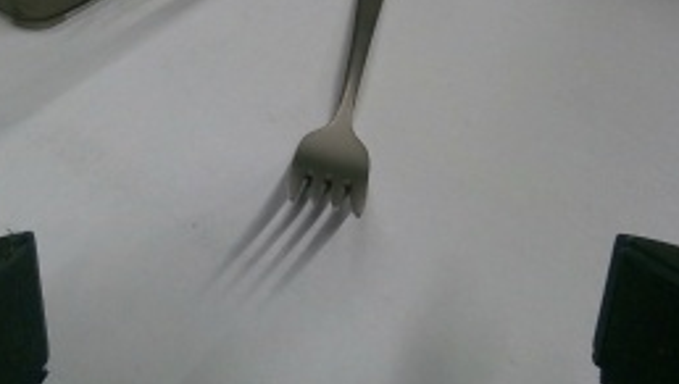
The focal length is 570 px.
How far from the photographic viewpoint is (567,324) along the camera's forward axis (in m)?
0.161

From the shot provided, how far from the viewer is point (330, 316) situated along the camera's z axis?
146 mm

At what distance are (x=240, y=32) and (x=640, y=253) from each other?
0.568 ft

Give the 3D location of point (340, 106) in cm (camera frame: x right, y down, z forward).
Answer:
(0.0, -3.0, 20.2)

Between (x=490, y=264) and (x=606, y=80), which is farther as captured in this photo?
(x=606, y=80)

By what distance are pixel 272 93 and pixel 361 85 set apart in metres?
0.034

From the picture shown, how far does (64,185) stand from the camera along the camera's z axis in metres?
0.154

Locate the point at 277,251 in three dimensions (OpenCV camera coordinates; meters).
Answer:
(-0.017, 0.016, 0.156)

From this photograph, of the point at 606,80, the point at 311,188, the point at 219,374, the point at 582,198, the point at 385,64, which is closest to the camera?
the point at 219,374

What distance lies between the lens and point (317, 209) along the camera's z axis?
0.169 m

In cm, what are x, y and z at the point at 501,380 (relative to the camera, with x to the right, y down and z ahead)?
(3.9, 4.7, 14.5)

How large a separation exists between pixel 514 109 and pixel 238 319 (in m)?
0.137

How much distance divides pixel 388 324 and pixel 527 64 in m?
0.143

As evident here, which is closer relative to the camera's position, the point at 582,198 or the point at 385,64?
the point at 582,198

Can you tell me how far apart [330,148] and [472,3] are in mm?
128

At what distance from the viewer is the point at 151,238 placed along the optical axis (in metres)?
0.149

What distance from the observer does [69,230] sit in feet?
0.476

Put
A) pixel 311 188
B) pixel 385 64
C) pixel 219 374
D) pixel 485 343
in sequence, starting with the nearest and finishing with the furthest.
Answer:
pixel 219 374 → pixel 485 343 → pixel 311 188 → pixel 385 64

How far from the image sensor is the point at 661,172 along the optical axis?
214 mm

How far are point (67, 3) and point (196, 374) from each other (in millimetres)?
149

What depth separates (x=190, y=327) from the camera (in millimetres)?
135

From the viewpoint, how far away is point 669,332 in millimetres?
78
